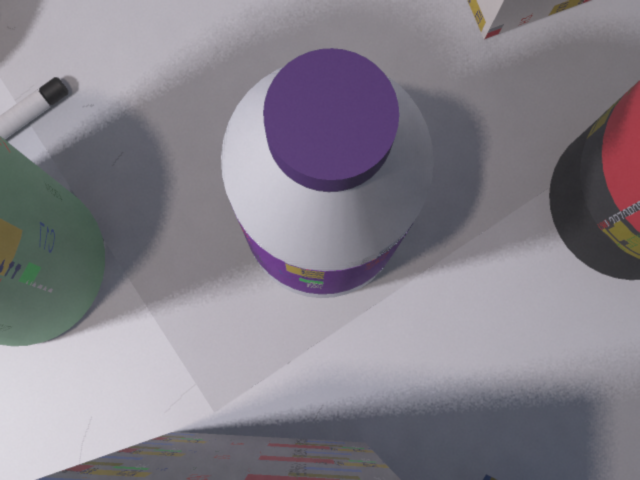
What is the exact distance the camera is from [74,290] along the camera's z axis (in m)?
0.300

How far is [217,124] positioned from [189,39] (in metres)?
0.035

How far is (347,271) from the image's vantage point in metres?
0.261

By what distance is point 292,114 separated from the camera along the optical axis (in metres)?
0.204

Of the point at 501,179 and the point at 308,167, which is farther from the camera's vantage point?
the point at 501,179

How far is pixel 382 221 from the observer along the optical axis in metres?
0.233

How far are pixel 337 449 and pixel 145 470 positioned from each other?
0.104 metres

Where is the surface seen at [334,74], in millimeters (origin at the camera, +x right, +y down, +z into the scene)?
(3, -37, 205)

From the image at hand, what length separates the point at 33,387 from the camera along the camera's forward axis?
1.082 feet

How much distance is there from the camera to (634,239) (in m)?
0.284

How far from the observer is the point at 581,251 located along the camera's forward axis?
1.082 feet

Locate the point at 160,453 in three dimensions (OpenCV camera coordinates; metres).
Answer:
(-0.040, 0.054, 0.233)

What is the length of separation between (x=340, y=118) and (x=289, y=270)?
0.076 meters

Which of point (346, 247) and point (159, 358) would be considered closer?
point (346, 247)

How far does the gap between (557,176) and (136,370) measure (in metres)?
0.166

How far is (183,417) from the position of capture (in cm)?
32.9

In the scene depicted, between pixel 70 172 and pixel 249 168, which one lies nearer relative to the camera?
pixel 249 168
